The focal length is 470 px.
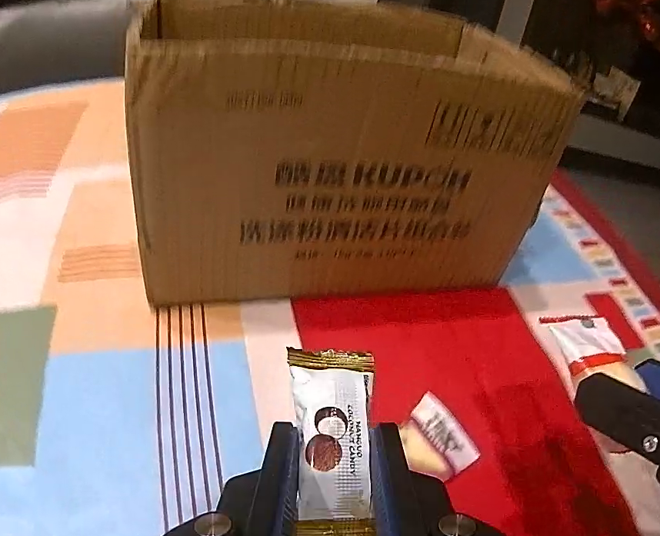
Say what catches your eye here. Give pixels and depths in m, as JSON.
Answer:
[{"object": "open cardboard box", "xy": [340, 156], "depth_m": 0.218}, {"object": "small wrapped snack", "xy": [440, 437], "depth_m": 0.215}, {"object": "slim coconut candy", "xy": [332, 433], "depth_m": 0.115}, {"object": "packet", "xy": [582, 341], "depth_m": 0.159}]

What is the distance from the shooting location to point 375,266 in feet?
0.905

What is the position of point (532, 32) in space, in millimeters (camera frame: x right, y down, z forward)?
(1063, -1281, 2139)

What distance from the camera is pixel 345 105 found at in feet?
0.655

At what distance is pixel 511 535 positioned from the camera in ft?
0.614

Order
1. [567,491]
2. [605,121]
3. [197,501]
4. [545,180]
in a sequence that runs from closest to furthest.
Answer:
[197,501]
[567,491]
[545,180]
[605,121]

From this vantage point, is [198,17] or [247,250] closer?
[247,250]

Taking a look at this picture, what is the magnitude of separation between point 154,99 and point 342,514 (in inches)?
6.53

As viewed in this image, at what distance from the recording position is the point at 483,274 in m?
0.305

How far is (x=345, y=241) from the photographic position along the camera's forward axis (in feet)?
0.839

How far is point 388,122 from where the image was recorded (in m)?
0.210

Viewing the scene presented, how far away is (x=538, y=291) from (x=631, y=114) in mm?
2724

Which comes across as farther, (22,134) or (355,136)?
(22,134)

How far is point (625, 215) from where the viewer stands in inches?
84.13

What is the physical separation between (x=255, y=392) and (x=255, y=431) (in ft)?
0.073

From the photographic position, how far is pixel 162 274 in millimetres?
241

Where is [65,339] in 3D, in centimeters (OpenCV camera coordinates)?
(-14.9, 3.7, 23.4)

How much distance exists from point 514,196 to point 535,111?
5.6 cm
